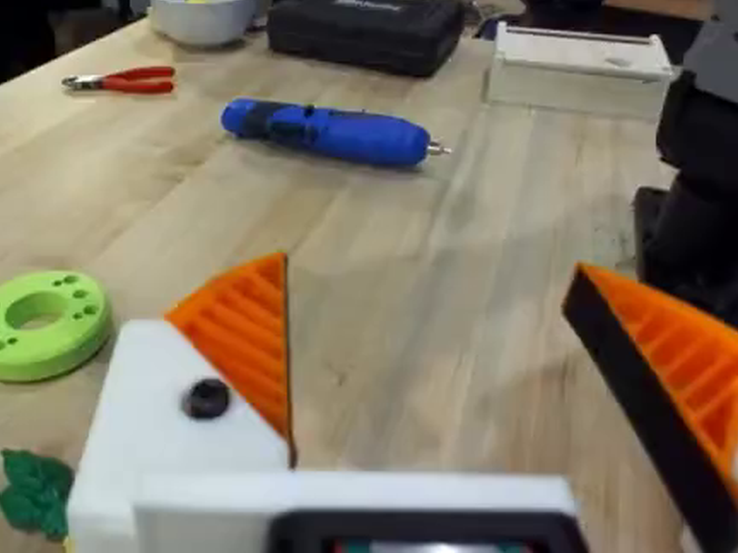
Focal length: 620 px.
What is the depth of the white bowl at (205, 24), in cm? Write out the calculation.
Actual size ≈ 13.9 cm
Edges: (151, 10), (255, 10)
Size in the image = 255 − 151 = 104 px
Distance = focal length × actual size ÷ size in the image = 620 × 13.9 ÷ 104 = 82.9 cm
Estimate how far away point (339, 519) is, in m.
0.109
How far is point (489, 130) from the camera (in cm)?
66.3
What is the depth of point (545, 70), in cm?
69.1
